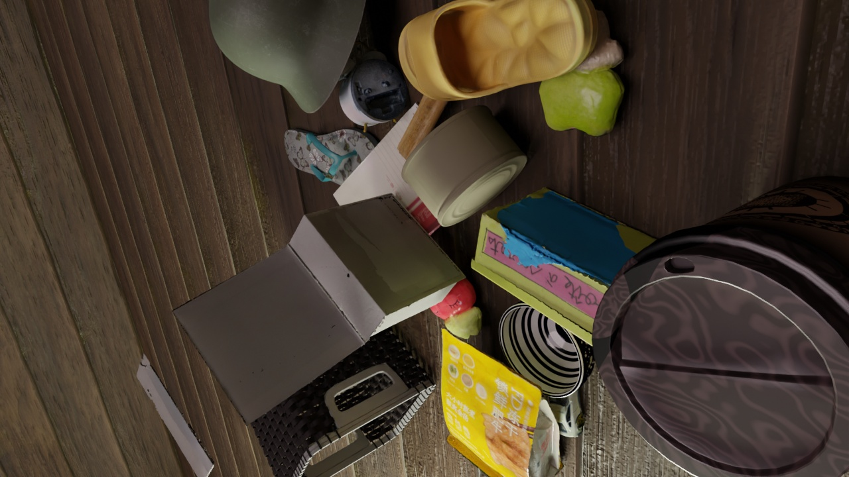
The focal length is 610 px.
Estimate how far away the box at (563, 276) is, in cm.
62.0
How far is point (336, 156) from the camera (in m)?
0.960
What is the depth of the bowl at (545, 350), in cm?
72.5
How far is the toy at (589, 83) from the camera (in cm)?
59.3
